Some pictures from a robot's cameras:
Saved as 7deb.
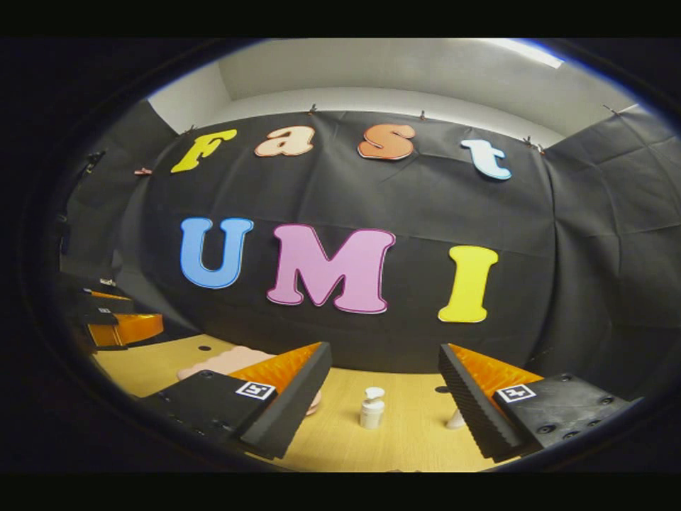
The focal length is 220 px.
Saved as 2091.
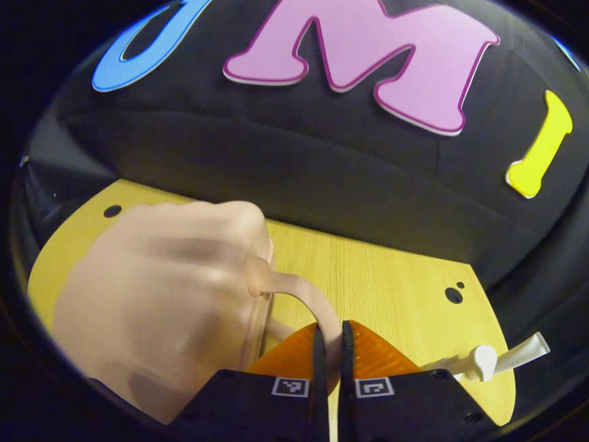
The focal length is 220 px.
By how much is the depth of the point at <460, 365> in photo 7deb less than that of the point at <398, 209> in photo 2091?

0.294m

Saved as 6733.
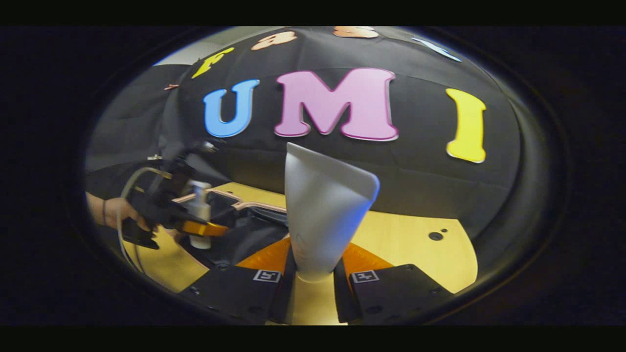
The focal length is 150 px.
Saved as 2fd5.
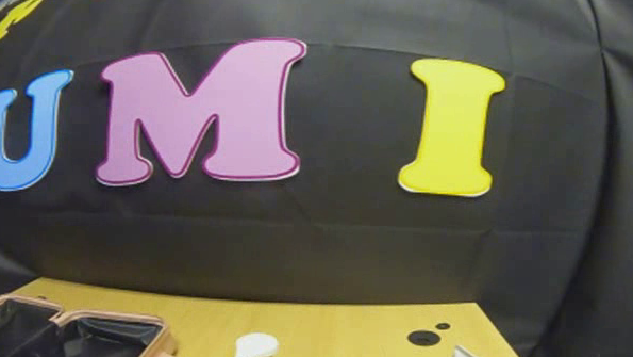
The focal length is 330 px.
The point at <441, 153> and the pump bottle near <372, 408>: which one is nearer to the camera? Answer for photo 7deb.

the pump bottle near <372, 408>

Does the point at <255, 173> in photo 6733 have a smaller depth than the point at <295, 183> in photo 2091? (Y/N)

N

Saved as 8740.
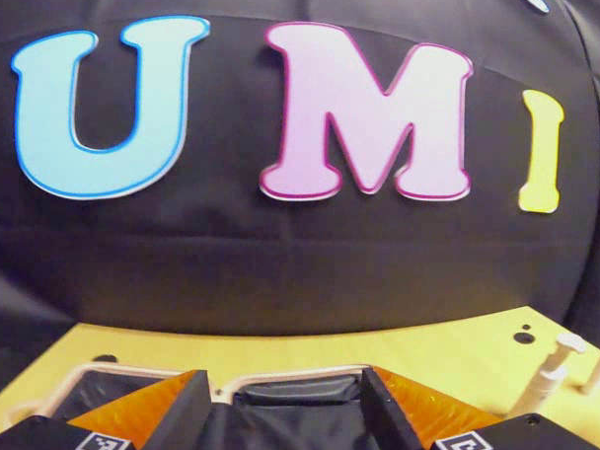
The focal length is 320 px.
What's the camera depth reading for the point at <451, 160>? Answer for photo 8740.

~0.479m

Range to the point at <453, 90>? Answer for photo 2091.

~0.192m

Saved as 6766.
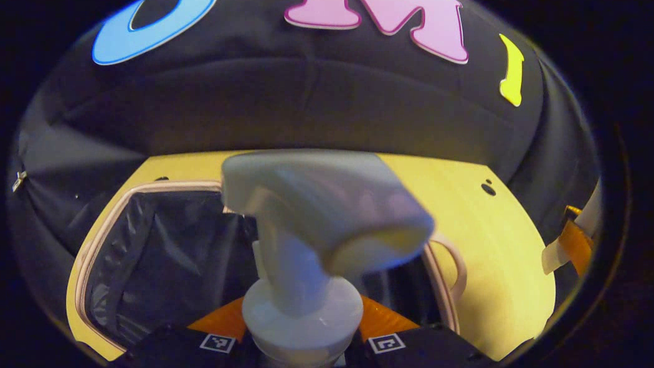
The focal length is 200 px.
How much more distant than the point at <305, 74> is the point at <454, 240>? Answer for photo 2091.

~0.191m

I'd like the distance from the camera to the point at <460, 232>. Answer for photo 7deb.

~0.558m

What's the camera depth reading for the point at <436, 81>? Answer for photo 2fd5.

~0.451m

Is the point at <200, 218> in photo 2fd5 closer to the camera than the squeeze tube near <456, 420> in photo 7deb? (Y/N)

N

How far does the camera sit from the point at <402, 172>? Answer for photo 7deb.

~0.607m

